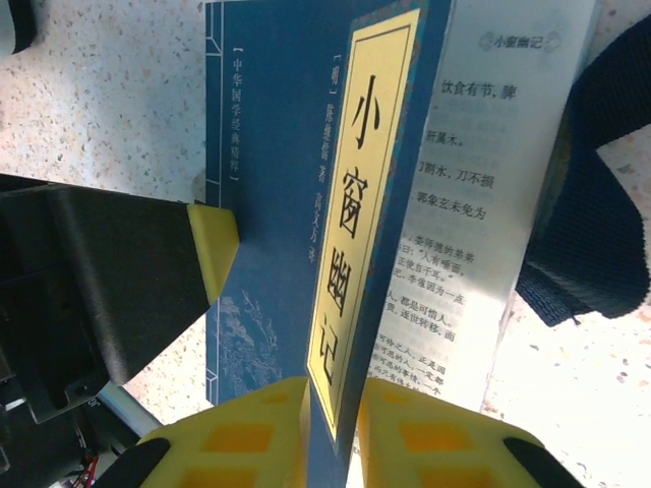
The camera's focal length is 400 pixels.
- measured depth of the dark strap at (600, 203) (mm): 105
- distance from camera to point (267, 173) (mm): 149
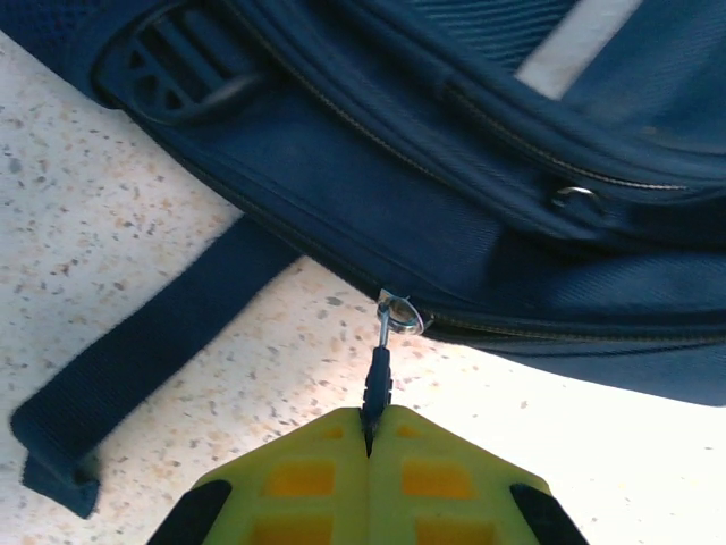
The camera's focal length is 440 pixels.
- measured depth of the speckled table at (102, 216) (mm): 149
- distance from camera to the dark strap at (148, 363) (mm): 143
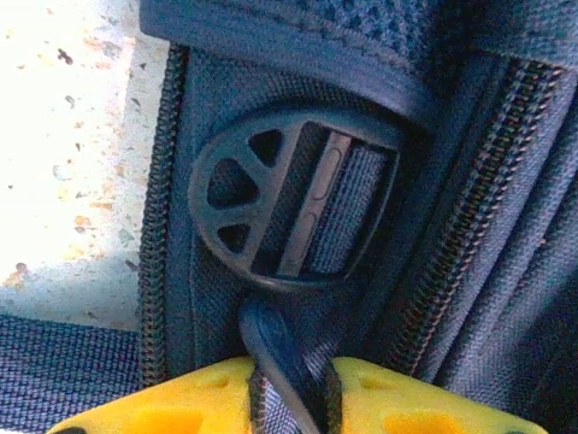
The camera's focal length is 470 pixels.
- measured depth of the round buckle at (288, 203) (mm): 79
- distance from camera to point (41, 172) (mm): 87
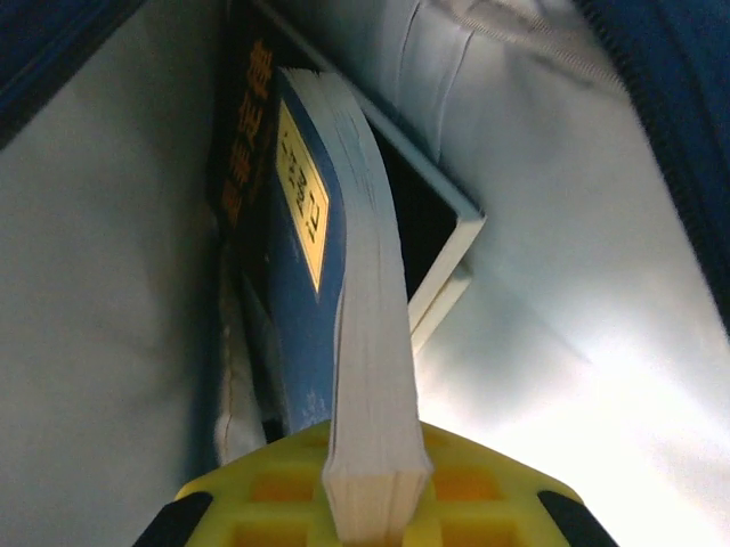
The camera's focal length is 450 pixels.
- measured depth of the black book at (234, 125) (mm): 254
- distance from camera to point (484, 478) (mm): 68
